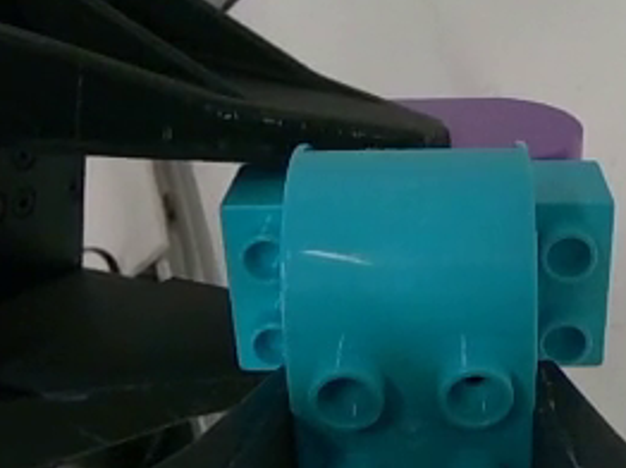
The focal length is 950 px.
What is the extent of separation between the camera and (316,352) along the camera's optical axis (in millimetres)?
120

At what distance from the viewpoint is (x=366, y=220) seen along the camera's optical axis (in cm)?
11.9

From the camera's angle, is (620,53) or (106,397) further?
(620,53)

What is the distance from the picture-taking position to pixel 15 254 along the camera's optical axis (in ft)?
0.65

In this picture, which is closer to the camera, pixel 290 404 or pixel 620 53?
pixel 290 404

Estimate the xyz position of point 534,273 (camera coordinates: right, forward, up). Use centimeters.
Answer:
(2.7, 11.5, -0.5)

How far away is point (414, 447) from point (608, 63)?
1.154 feet

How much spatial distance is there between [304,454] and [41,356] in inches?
2.64

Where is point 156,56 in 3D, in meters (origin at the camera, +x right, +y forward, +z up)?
(-0.026, 0.167, 0.030)

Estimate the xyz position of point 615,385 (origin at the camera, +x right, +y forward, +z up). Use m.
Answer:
(0.128, 0.387, -0.065)

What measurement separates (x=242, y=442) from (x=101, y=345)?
0.08 metres

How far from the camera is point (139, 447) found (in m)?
0.55

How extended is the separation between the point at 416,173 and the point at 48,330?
9.1 cm

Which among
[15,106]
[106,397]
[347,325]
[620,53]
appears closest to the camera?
[347,325]

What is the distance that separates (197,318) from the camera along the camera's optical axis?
0.19 meters

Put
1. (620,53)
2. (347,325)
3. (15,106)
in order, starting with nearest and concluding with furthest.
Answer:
(347,325)
(15,106)
(620,53)

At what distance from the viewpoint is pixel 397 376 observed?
0.12 meters

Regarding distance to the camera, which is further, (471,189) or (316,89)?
(316,89)

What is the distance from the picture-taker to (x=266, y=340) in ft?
0.51

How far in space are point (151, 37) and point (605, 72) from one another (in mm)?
312

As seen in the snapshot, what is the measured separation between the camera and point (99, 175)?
0.71m

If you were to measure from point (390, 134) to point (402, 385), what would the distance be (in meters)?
0.06

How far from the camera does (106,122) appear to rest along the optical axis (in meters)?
0.15
